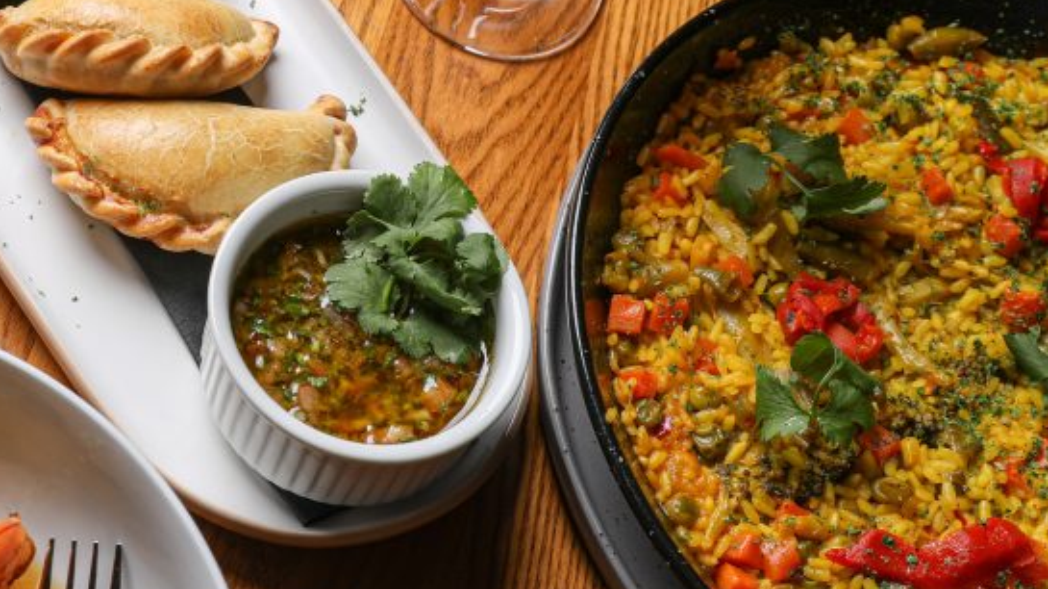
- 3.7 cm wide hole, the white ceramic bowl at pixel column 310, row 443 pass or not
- Nope.
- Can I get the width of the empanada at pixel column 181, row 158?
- 4.4 cm
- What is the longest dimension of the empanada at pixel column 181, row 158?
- It measures roughly 8.8 cm.
